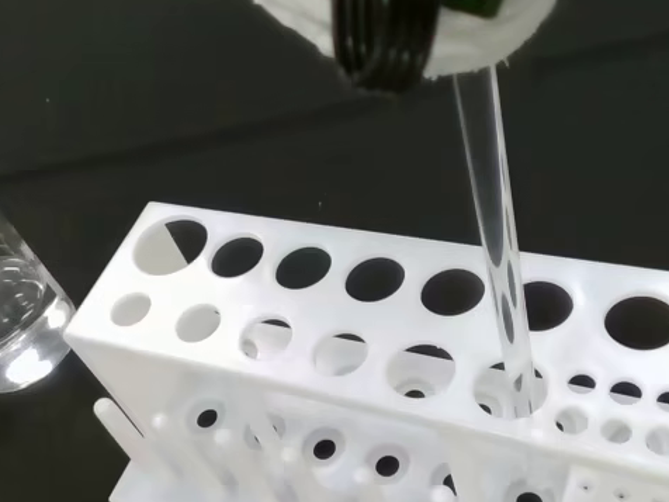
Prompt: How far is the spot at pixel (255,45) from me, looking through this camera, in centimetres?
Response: I'd estimate 57.3 cm.

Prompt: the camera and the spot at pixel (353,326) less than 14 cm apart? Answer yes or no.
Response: No

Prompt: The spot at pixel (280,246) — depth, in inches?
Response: Estimated at 12.8 in.

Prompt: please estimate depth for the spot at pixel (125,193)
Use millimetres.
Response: Estimated at 506 mm.

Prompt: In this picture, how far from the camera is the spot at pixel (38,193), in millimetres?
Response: The camera is 525 mm from the spot at pixel (38,193).

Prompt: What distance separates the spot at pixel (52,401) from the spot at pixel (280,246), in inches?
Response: 6.5 in

